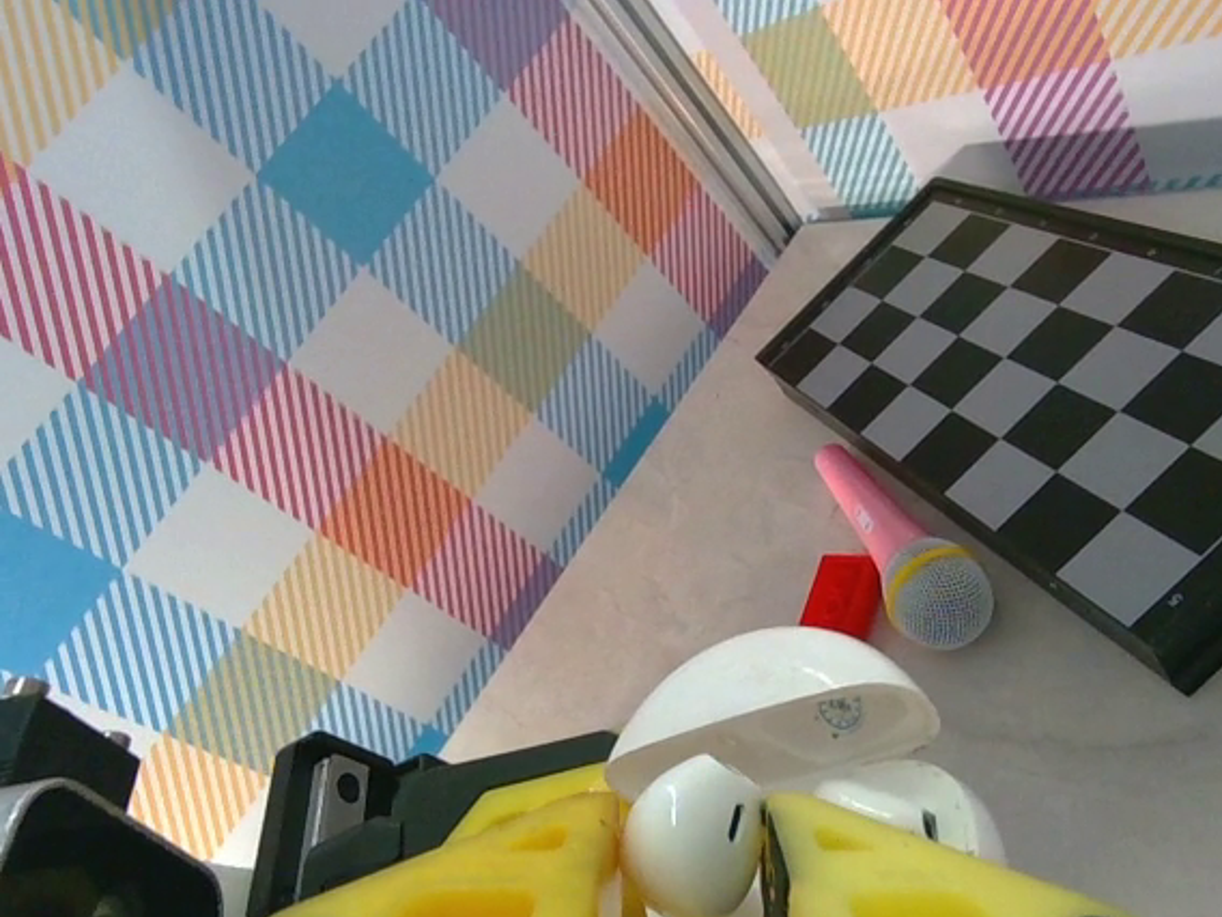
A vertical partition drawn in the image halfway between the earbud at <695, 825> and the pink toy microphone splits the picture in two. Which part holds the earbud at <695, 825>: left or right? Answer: left
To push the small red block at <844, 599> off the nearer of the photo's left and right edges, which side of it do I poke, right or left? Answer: left
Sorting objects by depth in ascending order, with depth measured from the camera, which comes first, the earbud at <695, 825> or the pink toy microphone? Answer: the earbud
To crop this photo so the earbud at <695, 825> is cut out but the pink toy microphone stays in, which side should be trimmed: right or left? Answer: left
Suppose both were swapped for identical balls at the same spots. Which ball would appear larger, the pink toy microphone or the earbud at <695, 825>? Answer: the earbud
